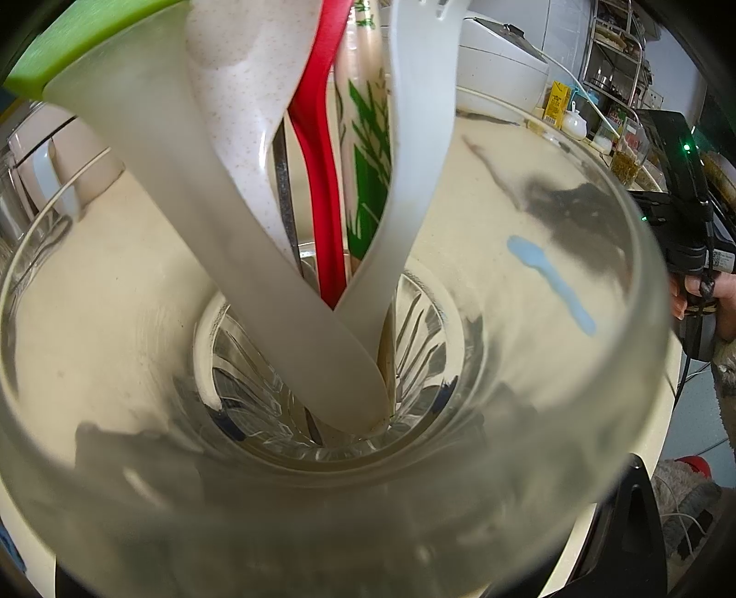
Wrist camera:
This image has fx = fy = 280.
z offset the spot at pixel column 145, row 227 from the spot at pixel column 484, row 424: 7.9 centimeters
the spot at pixel column 513, row 225 range from camera: 19.2 centimeters
3D dist the spot at pixel column 575, row 204 to the spot at pixel column 135, row 193: 49.9 centimeters
